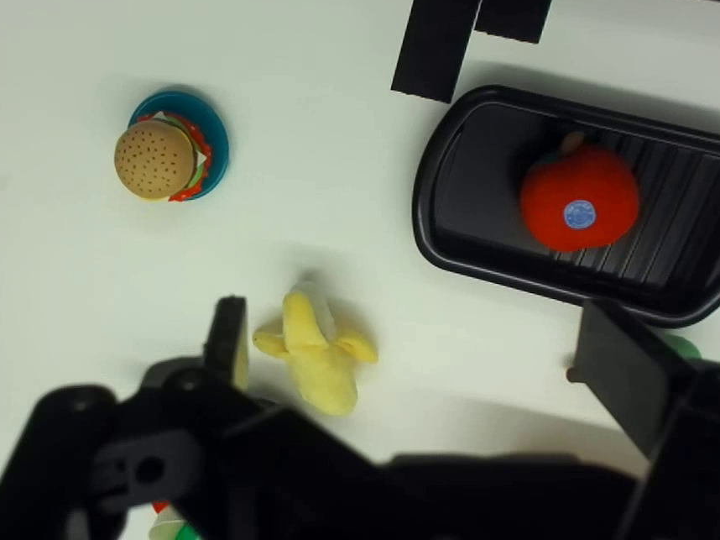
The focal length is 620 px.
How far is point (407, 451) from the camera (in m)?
0.60
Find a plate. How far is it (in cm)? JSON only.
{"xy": [218, 145], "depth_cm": 55.4}
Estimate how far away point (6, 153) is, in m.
0.62
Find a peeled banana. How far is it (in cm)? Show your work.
Pixel: (322, 363)
Endpoints: (282, 305), (357, 390)
Span in pixels = sqrt((357 - 282)^2 + (390 - 305)^2) = 113 px
True span: about 10.5 cm
Depth = focal length * true span / span in pixels = 620 * 10.5 / 113 = 57.6 cm
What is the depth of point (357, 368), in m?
0.59
